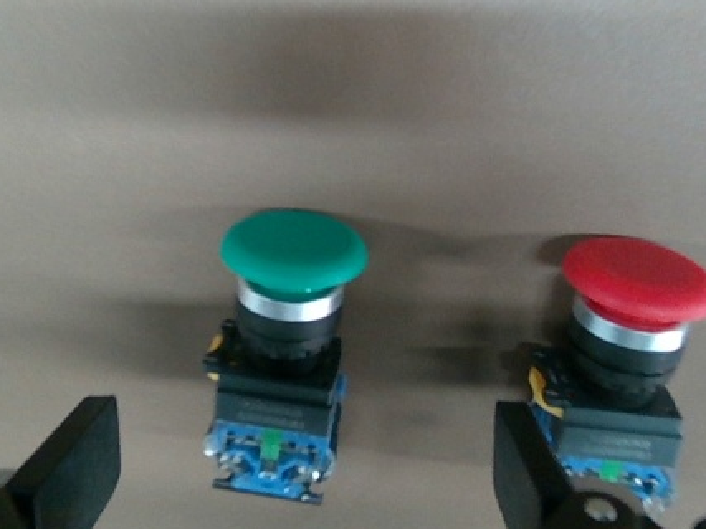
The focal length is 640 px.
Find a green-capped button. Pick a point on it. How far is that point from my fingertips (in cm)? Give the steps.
Where the fingertips would meet: pixel (312, 417), depth ~ 16.4 cm
Green-capped button: pixel (293, 255), depth ~ 16.7 cm
Ahead = object depth - fingertip depth = 16.7 - 16.4 = 0.3 cm
Right of the fingertips ~ -0.5 cm
Down from the fingertips ~ -4.1 cm
Straight-line distance = sqrt(ahead**2 + right**2 + down**2) = sqrt(0.3**2 + (-0.5)**2 + (-4.1)**2) = 4.1 cm
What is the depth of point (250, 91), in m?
0.18
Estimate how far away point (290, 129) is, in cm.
18.3
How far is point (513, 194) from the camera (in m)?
0.18
